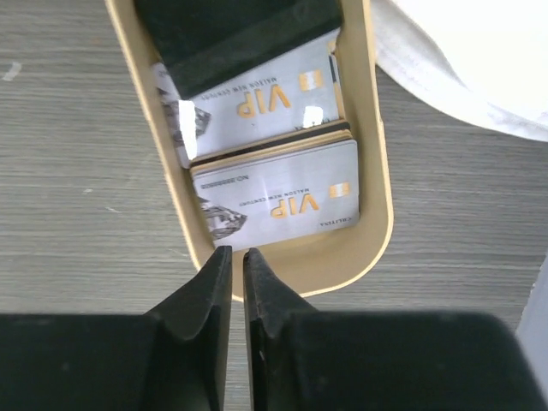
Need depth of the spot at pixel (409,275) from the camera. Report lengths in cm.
approximately 25.1 cm
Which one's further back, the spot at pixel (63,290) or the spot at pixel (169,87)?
the spot at pixel (63,290)
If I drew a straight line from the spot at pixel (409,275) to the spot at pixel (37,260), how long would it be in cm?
approximately 23.9 cm
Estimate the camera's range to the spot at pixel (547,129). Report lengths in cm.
approximately 20.9 cm
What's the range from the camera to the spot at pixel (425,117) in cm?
approximately 21.4 cm
